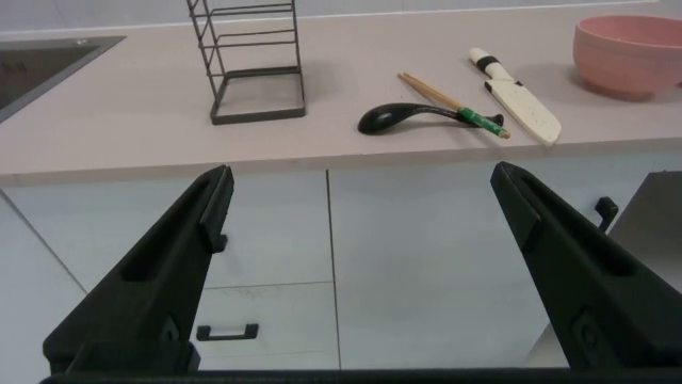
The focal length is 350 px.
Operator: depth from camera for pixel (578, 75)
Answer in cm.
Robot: Approx. 50.4 cm.
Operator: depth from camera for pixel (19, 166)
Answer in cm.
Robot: Approx. 36.8 cm.
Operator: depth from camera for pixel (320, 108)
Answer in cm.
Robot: Approx. 44.4 cm.
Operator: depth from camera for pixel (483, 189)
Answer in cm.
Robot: Approx. 41.5 cm.
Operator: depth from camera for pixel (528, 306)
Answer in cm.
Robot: Approx. 59.2 cm.
